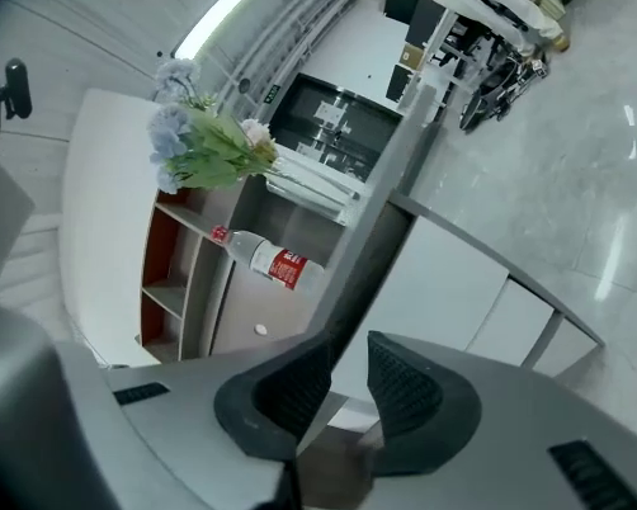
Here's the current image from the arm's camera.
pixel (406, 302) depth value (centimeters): 15.1
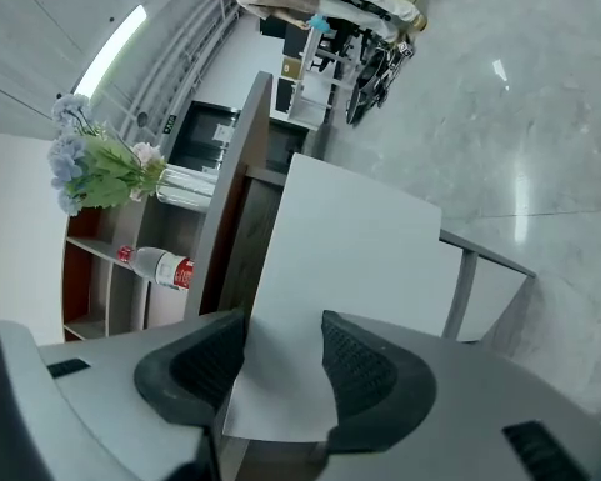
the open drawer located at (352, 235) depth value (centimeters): 10.7
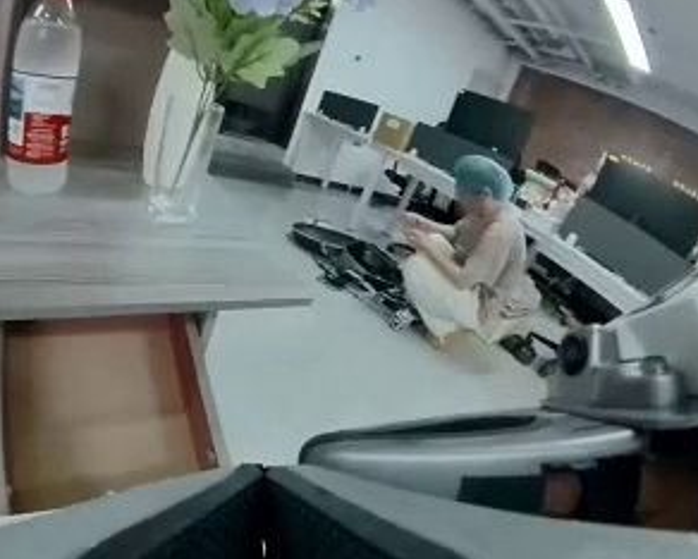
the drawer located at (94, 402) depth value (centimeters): 27.7
